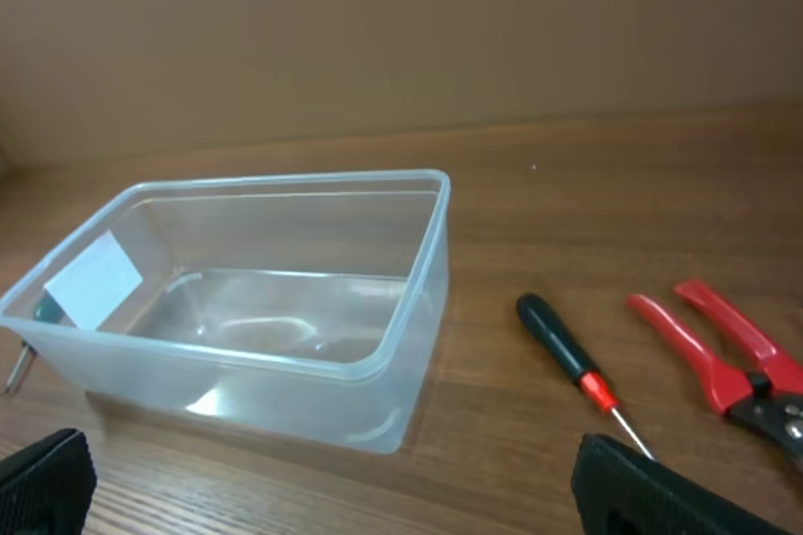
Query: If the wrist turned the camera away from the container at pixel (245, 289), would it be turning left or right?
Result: right
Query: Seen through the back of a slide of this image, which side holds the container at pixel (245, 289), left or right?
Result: right
